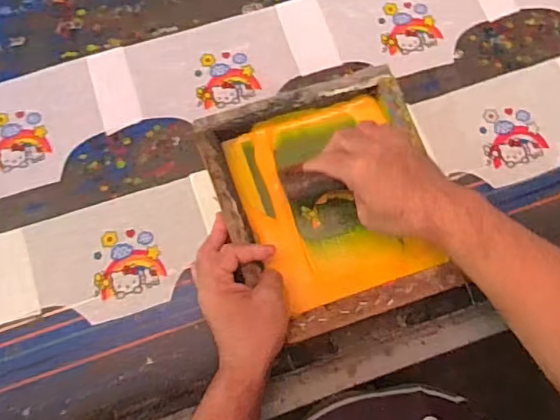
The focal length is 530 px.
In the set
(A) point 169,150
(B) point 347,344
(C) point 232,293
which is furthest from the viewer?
(A) point 169,150

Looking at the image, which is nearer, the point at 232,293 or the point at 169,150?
the point at 232,293

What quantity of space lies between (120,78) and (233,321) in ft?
1.17

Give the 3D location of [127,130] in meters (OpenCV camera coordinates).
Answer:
(-0.187, -0.098, 0.672)

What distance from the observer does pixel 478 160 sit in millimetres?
627

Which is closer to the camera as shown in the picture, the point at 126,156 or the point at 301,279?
the point at 301,279

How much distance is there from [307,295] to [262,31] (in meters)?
0.35

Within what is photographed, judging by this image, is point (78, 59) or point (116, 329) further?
point (78, 59)

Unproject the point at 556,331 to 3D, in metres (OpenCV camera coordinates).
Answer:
(0.237, 0.104, 0.433)

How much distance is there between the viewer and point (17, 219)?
650 mm

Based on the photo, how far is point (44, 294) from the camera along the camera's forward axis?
0.62 metres

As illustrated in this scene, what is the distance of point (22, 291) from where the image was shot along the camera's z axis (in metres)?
0.62

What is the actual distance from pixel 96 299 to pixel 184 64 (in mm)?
308

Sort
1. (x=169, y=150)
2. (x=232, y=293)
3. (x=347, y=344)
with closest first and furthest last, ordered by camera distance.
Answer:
(x=232, y=293) → (x=347, y=344) → (x=169, y=150)

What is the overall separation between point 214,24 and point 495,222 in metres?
0.45

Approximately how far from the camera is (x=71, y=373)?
1.969 ft

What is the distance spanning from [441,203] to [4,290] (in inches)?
19.27

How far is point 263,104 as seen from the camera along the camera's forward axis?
0.62 metres

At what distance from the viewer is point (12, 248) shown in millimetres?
637

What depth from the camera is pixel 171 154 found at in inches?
25.81

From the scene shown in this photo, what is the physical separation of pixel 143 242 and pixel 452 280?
0.35 metres

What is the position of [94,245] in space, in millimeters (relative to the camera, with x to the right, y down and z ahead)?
(-213, 41, 631)

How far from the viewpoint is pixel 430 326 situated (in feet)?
1.93
